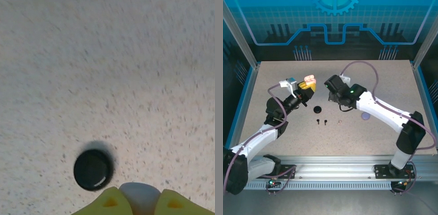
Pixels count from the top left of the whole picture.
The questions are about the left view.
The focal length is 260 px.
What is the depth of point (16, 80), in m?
0.38
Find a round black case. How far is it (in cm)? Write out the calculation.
Position in the image: (93, 169)
Edges: (93, 148), (93, 190)
Apparent size = 190 − 148 = 42 px
Actual size ≈ 4.8 cm
Depth = focal length × actual size ÷ apparent size = 260 × 4.8 ÷ 42 = 29.7 cm
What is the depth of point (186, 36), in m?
0.32
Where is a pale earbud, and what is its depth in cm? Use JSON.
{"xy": [138, 196], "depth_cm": 8.7}
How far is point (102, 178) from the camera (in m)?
0.29
